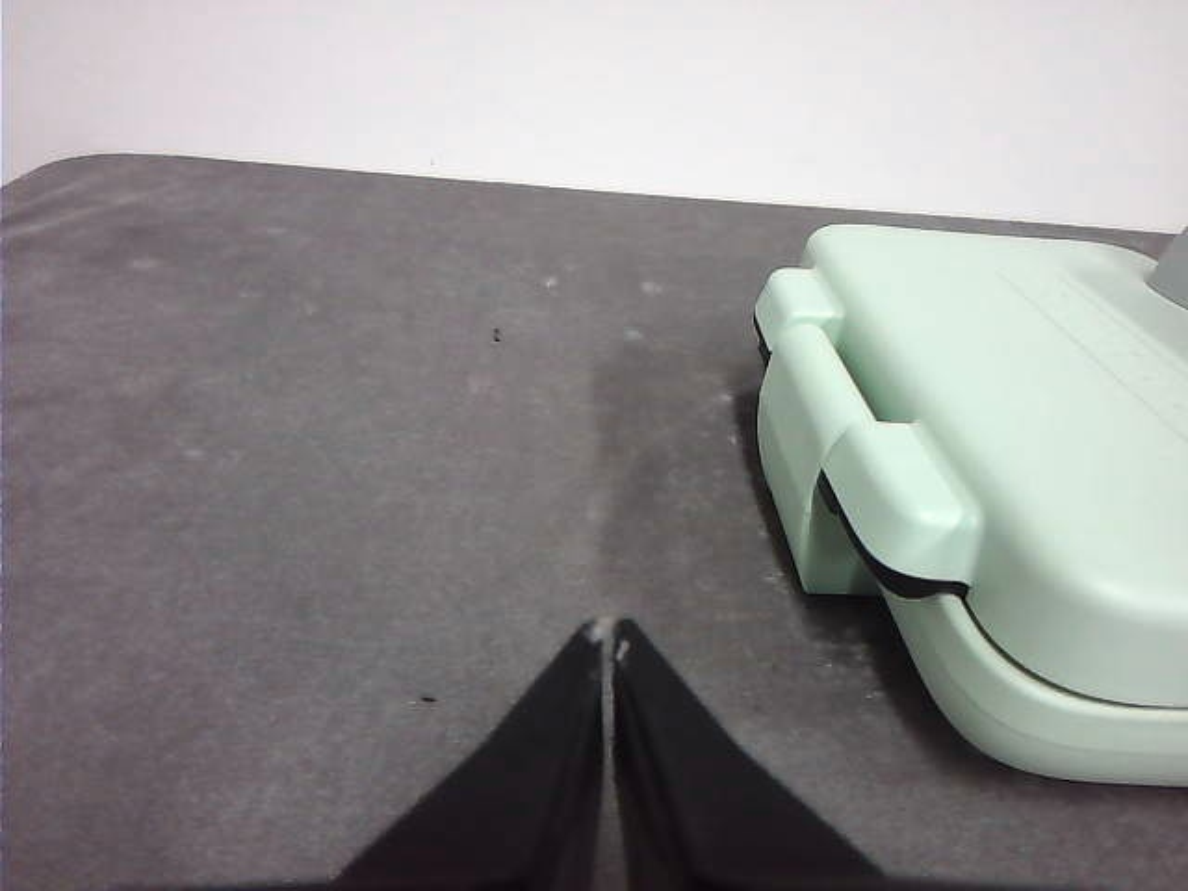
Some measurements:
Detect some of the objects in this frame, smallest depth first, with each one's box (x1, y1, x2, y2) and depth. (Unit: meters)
1. light green plastic box: [755, 226, 1188, 785], 0.237 m
2. gray object: [2, 158, 1188, 891], 0.337 m

